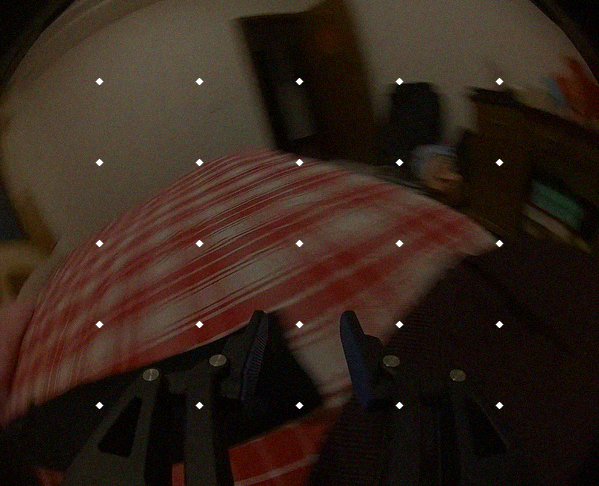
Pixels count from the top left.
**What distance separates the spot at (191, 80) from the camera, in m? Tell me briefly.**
Around 1.57 m.

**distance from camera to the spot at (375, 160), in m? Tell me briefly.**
Around 2.24 m.

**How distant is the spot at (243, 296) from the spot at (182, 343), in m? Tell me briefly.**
Roughly 0.11 m.

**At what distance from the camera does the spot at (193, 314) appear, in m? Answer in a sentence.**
The depth is 0.29 m.

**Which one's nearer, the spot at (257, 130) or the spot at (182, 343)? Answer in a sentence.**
I'd say the spot at (182, 343).

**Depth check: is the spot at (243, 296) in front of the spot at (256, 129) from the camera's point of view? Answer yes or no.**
Yes.

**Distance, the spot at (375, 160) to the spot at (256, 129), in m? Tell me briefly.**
1.32 m

